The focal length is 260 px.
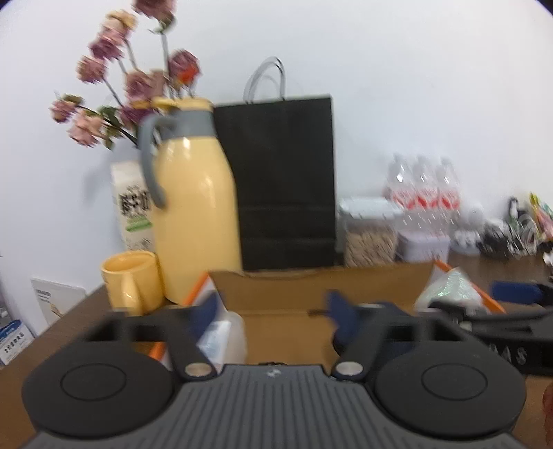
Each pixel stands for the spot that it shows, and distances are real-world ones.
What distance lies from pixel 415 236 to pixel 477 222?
213mm

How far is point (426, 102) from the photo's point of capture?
1.598 feet

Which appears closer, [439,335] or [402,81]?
[439,335]

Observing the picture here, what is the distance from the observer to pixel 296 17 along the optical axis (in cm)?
46.3

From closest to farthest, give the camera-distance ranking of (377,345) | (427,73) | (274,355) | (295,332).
(377,345)
(274,355)
(295,332)
(427,73)

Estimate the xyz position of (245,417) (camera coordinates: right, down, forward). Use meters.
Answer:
(-0.006, 0.039, 0.043)

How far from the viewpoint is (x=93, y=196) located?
0.631 meters

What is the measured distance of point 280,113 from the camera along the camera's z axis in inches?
17.15

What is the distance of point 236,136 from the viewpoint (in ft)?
1.513

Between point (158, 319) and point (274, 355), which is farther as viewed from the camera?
point (274, 355)

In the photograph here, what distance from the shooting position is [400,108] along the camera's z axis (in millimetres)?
501

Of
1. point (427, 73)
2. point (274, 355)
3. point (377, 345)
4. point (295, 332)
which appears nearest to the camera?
point (377, 345)

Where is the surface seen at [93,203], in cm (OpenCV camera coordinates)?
(-54.4, -8.2, 63.6)

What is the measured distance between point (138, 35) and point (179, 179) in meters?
0.568

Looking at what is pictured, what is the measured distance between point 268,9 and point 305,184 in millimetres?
466

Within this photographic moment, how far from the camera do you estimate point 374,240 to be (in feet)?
1.477

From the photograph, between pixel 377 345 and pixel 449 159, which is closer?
pixel 377 345

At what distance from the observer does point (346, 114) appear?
521 mm

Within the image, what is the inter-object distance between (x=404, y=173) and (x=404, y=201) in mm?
68

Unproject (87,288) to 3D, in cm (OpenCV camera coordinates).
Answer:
(-66.2, 20.6, 72.3)

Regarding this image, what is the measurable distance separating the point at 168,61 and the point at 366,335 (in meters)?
0.477

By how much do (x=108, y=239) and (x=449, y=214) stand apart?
36.29 inches

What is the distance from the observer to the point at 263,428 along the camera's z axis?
0.133 feet
